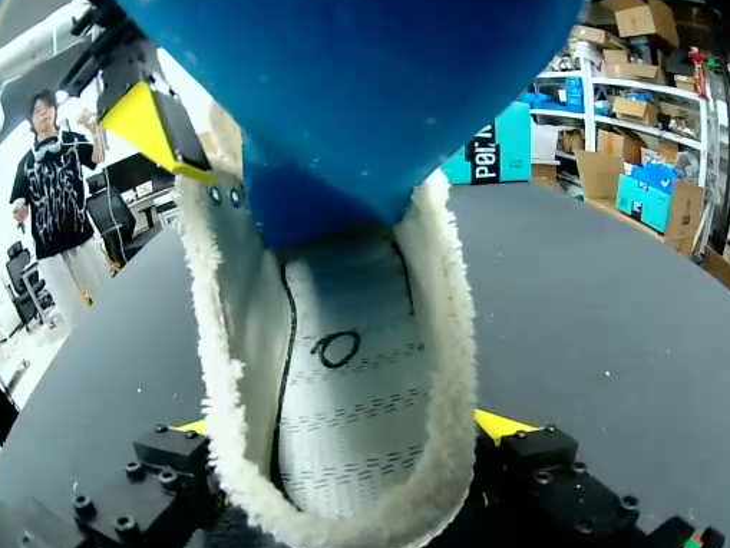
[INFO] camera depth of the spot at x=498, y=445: 67 mm.
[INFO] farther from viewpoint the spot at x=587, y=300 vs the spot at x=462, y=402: The spot at x=587, y=300.
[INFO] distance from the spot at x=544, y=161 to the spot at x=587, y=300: 1974 mm.
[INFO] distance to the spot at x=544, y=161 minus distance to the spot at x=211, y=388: 1574 mm.
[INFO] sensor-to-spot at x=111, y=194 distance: 1796 mm.
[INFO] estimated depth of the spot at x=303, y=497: 67 mm.
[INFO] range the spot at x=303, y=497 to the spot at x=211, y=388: 41 mm.
